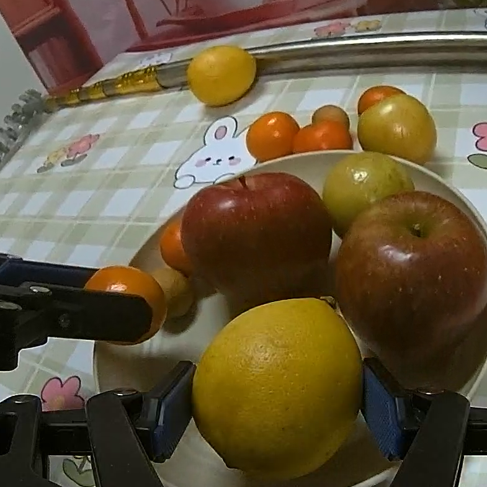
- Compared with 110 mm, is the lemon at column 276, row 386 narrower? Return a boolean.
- True
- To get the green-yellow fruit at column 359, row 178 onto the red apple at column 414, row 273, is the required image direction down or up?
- Down.
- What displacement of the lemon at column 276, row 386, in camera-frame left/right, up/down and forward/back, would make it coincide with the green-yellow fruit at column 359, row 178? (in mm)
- Right by 39 mm, up by 72 mm, forward by 100 mm.
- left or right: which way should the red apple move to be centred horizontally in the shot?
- Left.
